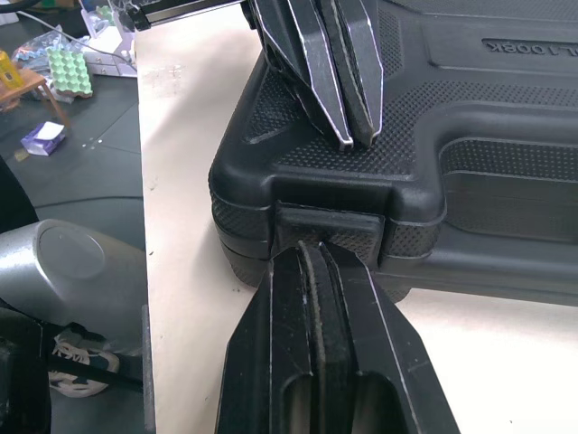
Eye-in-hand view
From the camera's point of view, is pixel [188, 288] or pixel [45, 319] farther away?
pixel [45, 319]
When you look at this photo, can you tell me which of the two, pixel [490, 377] or pixel [526, 26], is positioned farther away from the camera that took it?
pixel [526, 26]
Tell me the distance from the viewpoint to pixel [482, 140]. Use cm. Number only.
11.9
Depth to pixel [290, 208], please. Use cm. Number only.
10.2
Along the viewing direction, how far away is pixel [57, 306]? Use cm. Number only.
28.2
What's the distance between pixel [290, 208] and pixel [490, 377]? Use cm. Number only.
8.5
